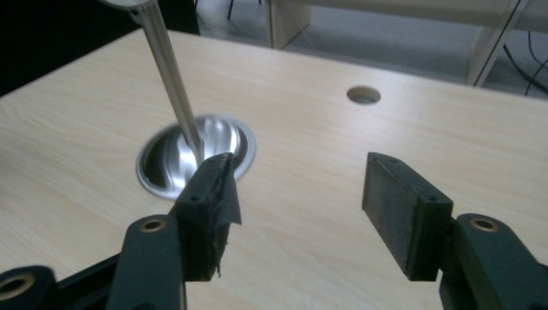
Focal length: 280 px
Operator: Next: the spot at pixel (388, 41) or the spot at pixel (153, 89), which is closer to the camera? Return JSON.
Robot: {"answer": "spot at pixel (153, 89)"}
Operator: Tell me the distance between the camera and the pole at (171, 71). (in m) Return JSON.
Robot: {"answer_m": 0.261}
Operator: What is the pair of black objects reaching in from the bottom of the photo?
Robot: The jaws of a gripper
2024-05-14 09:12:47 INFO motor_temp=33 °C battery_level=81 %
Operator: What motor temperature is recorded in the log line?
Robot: The recorded motor temperature is 33 °C.
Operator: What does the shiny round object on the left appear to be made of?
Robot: Polished metal
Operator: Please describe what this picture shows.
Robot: A black two-jawed gripper is held over a pale wood-grain table, on which a shiny, round metal object with a slender shaft rising from it can be seen near a round hole in the tabletop.
